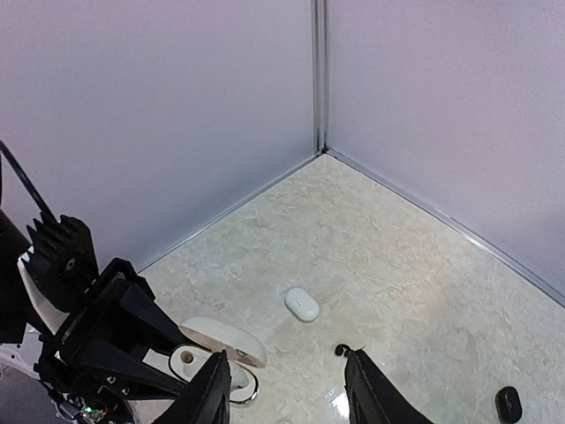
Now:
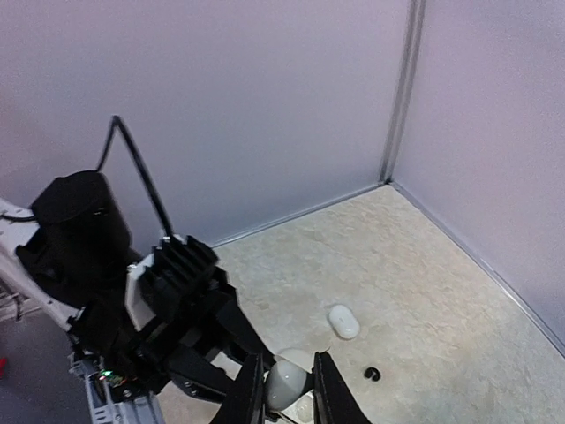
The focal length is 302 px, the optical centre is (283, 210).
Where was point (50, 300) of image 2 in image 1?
[12, 354]
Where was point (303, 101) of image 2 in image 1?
[215, 90]
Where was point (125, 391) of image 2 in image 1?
[110, 422]
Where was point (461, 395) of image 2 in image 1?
[440, 352]
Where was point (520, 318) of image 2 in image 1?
[487, 260]
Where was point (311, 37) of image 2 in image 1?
[209, 24]
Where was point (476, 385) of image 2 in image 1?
[454, 338]
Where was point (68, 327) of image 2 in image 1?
[36, 374]
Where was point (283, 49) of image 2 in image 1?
[182, 44]
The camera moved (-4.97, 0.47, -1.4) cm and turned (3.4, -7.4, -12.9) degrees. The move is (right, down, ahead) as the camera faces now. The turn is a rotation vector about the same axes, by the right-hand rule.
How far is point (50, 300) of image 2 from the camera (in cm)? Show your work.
In image 1: (12, 354)
Lens distortion: too large to triangulate
Estimated depth: about 30.8 cm
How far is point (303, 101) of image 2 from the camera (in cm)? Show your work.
In image 1: (215, 90)
Lens distortion: too large to triangulate
Estimated depth: about 58.6 cm
